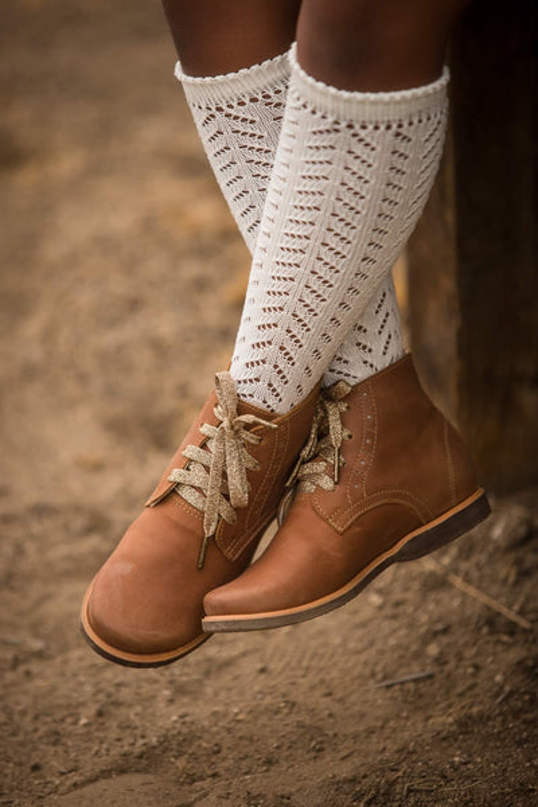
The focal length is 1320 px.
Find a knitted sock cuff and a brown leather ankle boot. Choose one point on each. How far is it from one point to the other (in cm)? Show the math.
Knitted sock cuff: pixel (367, 100), depth ≈ 96.0 cm
Brown leather ankle boot: pixel (195, 529), depth ≈ 107.7 cm
Offset across the image ≈ 34.9 cm
Depth offset = 107.7 - 96.0 = 11.7 cm
Total distance = sqrt(offset across the image^2 + depth offset^2) = sqrt(34.9^2 + 11.7^2) = 36.8 cm
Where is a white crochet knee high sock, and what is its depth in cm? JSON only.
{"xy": [332, 225], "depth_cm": 100.1}
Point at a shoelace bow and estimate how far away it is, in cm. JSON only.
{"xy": [219, 463], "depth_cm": 106.8}
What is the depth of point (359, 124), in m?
0.969
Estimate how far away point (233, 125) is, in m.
1.096
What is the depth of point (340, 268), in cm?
101.7
